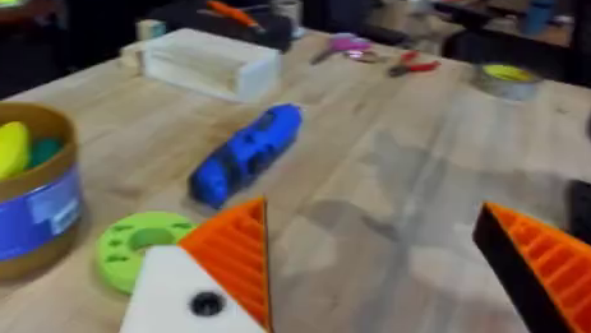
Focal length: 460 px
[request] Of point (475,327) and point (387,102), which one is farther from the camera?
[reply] Point (387,102).
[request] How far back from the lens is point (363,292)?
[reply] 15.2 inches.
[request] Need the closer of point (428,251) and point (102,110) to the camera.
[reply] Point (428,251).
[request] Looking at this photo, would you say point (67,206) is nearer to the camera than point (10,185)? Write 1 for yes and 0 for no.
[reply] 0
